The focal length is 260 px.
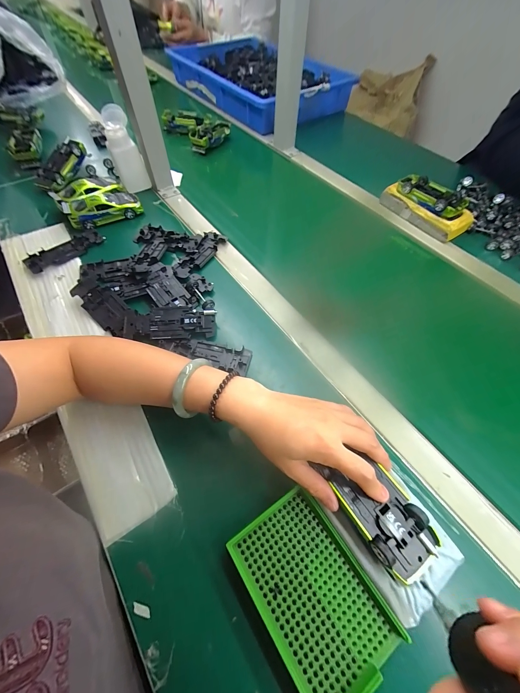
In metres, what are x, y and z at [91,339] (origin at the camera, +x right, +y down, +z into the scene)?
(-0.188, -0.007, 0.288)

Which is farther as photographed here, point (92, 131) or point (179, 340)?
point (92, 131)

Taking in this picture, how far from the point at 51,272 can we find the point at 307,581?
54.4cm

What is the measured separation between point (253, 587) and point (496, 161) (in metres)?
0.852

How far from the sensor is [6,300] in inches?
25.75

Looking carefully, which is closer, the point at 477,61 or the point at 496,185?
the point at 496,185

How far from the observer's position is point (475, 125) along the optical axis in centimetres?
132.4

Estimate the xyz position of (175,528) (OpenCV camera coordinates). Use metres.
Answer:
(-0.085, 0.183, 0.259)

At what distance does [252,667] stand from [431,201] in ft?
2.229

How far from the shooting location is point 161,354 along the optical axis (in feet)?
0.940

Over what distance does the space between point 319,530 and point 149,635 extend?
6.69 inches

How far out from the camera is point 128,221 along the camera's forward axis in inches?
20.06

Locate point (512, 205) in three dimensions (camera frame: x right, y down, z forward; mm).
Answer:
(501, -281, 513)

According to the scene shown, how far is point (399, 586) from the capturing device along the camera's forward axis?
0.216 metres

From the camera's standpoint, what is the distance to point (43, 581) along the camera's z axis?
158mm

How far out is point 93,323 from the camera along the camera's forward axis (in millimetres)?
379

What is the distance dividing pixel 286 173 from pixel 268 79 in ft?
0.827

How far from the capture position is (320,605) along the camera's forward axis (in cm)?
22.4

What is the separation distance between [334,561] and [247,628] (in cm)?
9.3

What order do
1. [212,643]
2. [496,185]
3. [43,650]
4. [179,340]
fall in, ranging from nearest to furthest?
1. [43,650]
2. [212,643]
3. [179,340]
4. [496,185]

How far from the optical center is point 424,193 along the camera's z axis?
1.597ft

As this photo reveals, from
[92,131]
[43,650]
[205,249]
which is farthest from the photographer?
[92,131]

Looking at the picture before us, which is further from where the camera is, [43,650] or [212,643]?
[212,643]
